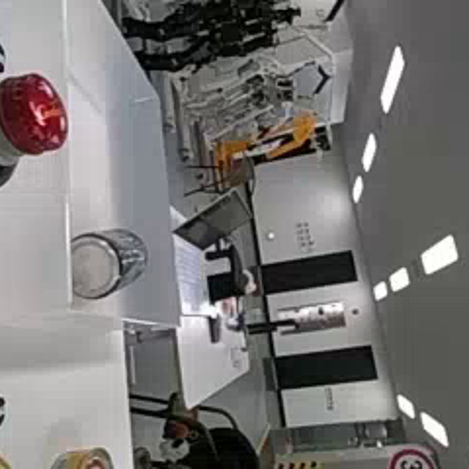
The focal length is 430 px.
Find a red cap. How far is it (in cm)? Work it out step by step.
Pixel: (32, 120)
Opposite edges: (22, 77), (41, 151)
Size in pixels = √((41 - 22)² + (151 - 77)²) = 76 px
True size ≈ 3.6 cm
Depth = focal length · true size / size in pixels = 430 · 3.6 / 76 = 20.4 cm
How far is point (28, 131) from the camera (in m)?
0.201
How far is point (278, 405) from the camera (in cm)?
696.0
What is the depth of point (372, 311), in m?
6.851
